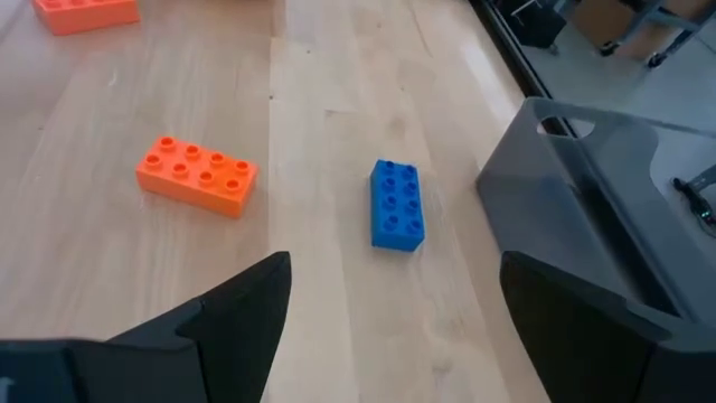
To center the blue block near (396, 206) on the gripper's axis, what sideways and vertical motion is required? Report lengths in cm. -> right 1.4, down 3.3
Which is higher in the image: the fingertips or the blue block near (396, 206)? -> the blue block near (396, 206)
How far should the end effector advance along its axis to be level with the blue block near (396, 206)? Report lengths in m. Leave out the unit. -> 0.136
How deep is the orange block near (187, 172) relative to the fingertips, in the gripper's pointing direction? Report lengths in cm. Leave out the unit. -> 11.1
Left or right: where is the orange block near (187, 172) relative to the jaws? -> left
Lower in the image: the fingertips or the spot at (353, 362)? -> the spot at (353, 362)
